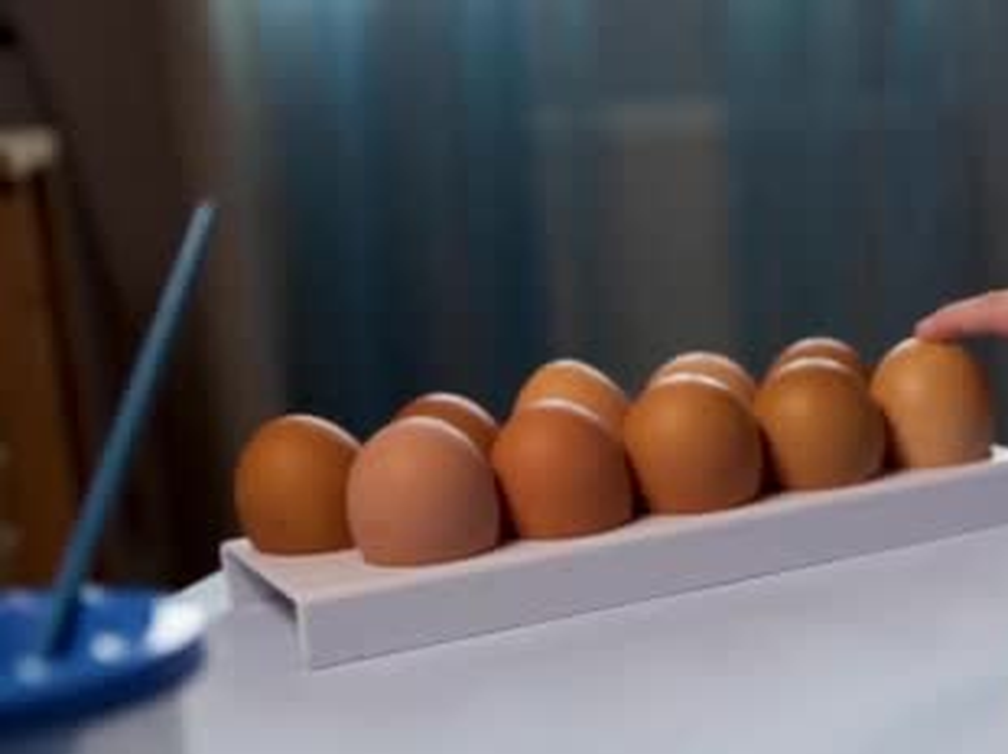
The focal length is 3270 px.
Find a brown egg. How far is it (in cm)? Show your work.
Position in the image: (424, 495)
Edges: (359, 463), (499, 534)
Size in pixels = sqrt((499 - 359)**2 + (534 - 463)**2) = 157 px
Physical size ~ 4.9 cm
Depth = focal length * physical size / size in pixels = 3270 * 4.9 / 157 = 102.1 cm
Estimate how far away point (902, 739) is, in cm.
88.9
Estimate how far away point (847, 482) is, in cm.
109.9
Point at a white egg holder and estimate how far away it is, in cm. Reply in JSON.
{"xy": [619, 560], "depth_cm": 102.8}
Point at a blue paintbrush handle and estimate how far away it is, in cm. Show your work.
Position in the image: (125, 433)
Edges: (43, 654), (209, 203)
Size in pixels = sqrt((209 - 43)**2 + (654 - 203)**2) = 481 px
Physical size ~ 11.1 cm
Depth = focal length * physical size / size in pixels = 3270 * 11.1 / 481 = 75.5 cm
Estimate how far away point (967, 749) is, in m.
0.880
